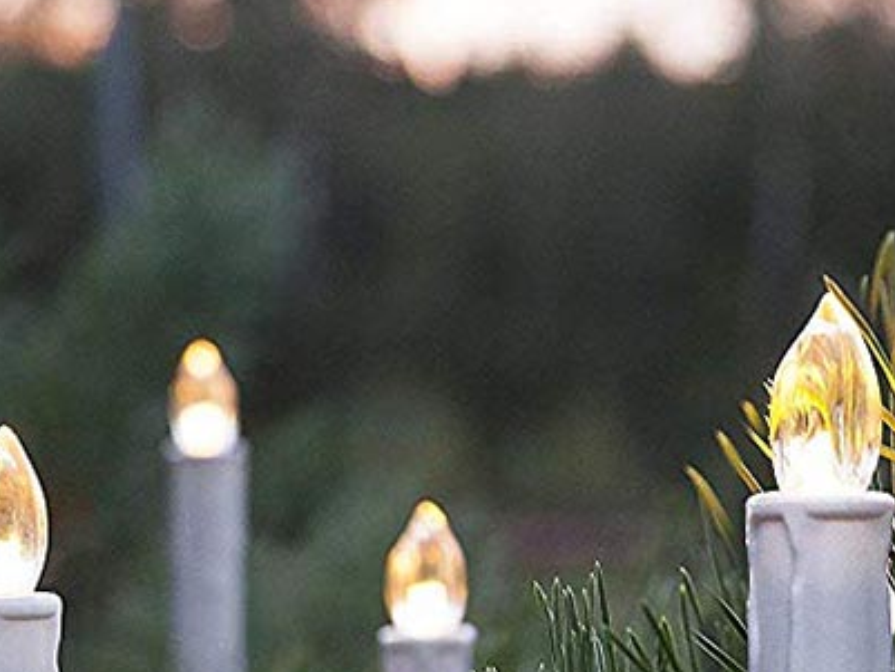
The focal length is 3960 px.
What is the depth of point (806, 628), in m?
0.577
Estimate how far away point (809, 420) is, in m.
0.588
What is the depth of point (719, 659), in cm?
66.6
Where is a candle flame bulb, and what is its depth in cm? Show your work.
Location: (826, 407)
Opposite edges: (822, 494), (831, 289)
Span in pixels = sqrt((831 - 822)^2 + (494 - 289)^2) = 205 px
True span ≈ 3.0 cm
Depth = focal length * true span / span in pixels = 3960 * 3.0 / 205 = 58.0 cm
